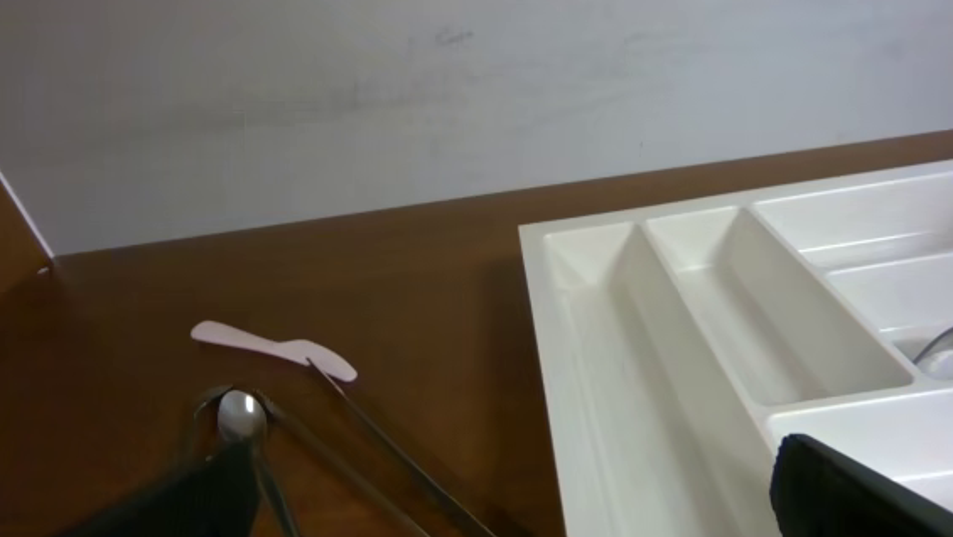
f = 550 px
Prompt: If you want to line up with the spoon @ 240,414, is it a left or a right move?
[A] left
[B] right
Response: [A] left

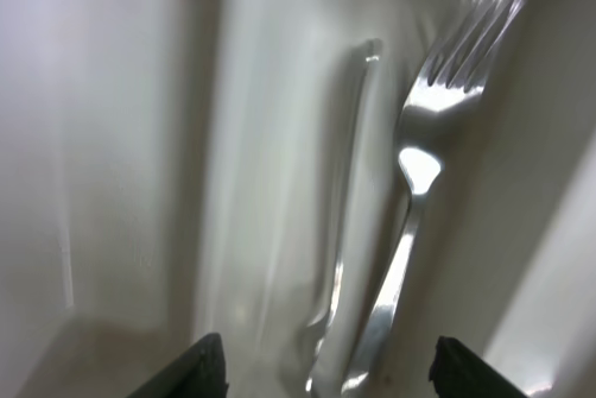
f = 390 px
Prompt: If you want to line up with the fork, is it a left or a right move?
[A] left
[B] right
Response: [B] right

